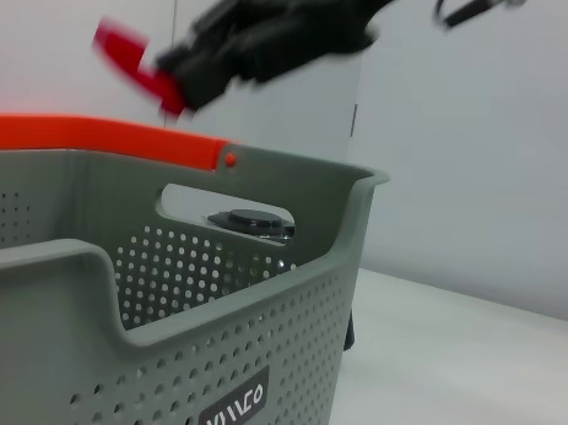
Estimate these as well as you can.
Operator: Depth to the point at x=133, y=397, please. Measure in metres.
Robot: 0.251 m
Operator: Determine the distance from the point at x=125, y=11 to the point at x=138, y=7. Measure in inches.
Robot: 0.6 in
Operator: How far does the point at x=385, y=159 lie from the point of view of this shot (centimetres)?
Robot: 100.1 cm
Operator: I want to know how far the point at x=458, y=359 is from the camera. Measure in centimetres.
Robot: 69.9 cm
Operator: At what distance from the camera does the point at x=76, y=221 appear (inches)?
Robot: 21.7 in
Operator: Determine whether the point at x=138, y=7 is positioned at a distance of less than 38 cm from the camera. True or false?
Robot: False
